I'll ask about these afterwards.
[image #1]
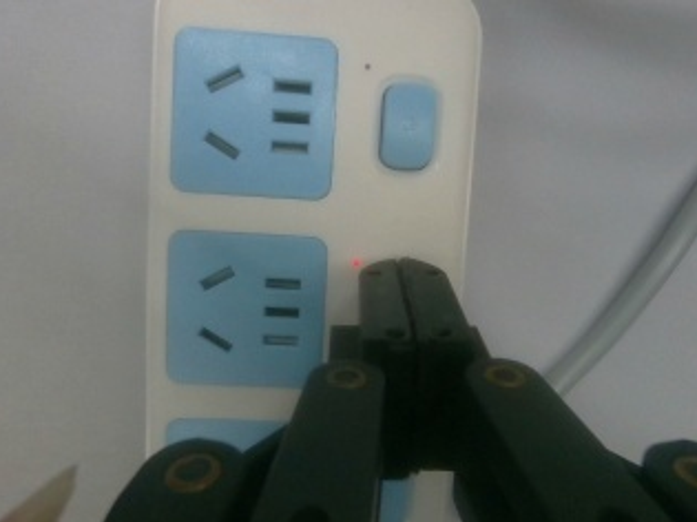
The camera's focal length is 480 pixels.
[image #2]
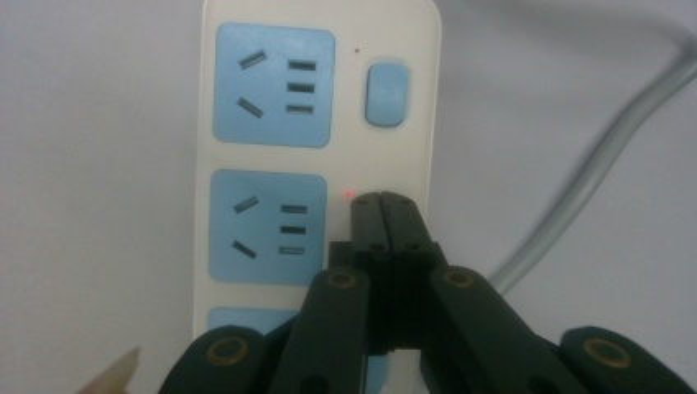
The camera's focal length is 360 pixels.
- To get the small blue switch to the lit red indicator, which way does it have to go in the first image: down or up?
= down
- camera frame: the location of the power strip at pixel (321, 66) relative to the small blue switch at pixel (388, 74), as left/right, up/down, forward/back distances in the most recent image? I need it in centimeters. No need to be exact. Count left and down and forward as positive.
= (2, 0, 0)
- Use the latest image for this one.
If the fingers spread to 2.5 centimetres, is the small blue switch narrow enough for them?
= yes
